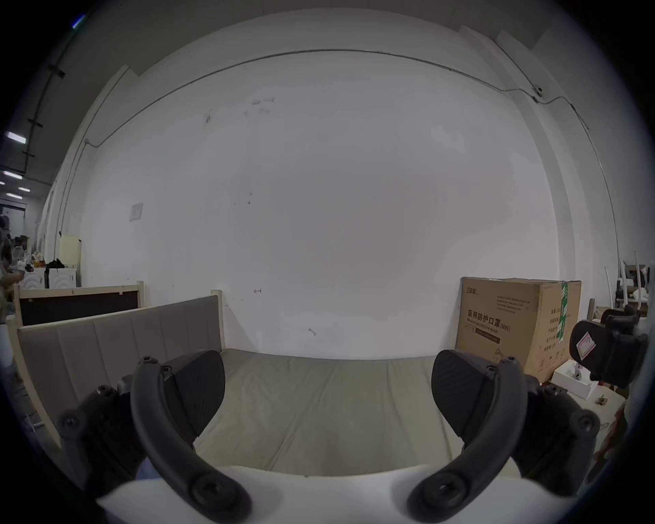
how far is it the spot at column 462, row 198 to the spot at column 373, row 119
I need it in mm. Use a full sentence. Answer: The distance from the spot at column 462, row 198 to the spot at column 373, row 119 is 812 millimeters.
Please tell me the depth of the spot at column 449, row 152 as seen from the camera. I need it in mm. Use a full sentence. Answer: Relative to the camera, the spot at column 449, row 152 sits at a depth of 1046 millimeters.
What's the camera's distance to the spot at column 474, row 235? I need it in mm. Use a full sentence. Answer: In this image, the depth of the spot at column 474, row 235 is roughly 1032 millimeters.
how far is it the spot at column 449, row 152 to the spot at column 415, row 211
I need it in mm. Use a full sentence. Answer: From the spot at column 449, row 152 to the spot at column 415, row 211 it is 568 millimeters.
